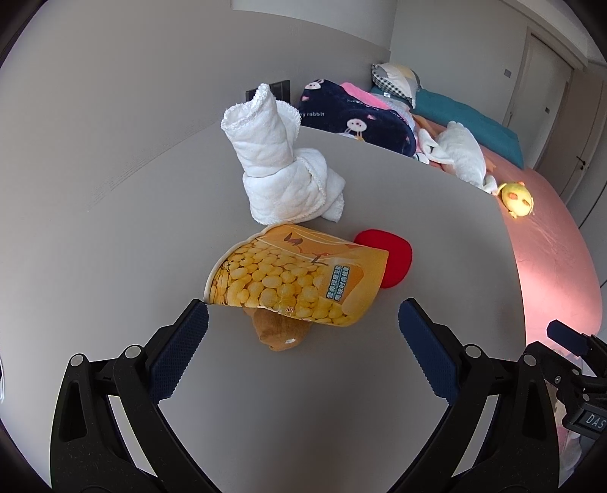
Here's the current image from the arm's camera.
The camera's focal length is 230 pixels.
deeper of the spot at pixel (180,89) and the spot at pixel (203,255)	The spot at pixel (180,89)
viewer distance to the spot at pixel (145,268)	0.159 metres
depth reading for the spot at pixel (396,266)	0.155 metres
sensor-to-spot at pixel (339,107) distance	0.478 metres
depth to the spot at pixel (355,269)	0.121 metres
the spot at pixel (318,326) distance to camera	0.143 metres
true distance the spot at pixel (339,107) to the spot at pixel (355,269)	0.489 metres
